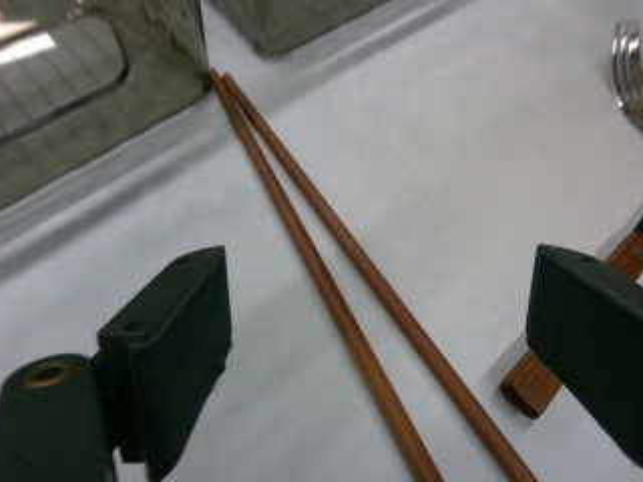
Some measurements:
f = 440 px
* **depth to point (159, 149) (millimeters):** 184
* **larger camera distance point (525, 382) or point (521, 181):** point (521, 181)
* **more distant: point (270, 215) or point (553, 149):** point (553, 149)
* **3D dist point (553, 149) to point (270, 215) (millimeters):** 142
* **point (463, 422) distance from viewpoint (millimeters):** 152
